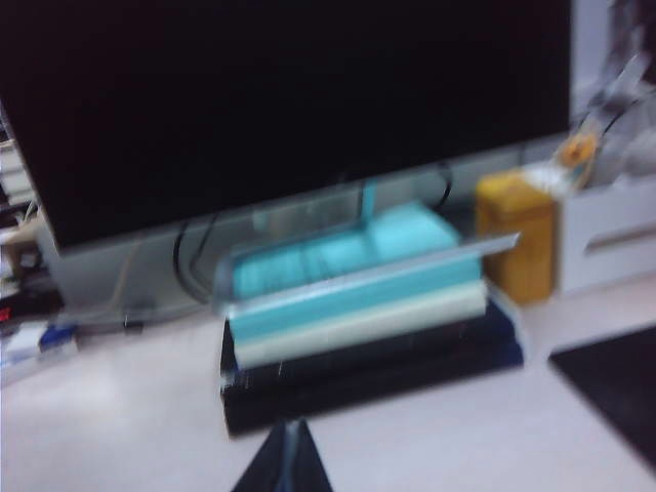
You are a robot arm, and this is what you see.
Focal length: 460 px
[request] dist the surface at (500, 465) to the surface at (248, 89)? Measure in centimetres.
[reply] 37.8 cm
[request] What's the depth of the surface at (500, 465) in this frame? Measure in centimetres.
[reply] 36.6 cm
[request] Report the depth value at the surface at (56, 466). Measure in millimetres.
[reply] 440 mm
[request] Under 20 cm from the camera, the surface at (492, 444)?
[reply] no
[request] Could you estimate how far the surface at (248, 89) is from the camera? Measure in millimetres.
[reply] 420 mm
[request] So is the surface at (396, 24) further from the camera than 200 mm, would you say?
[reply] yes
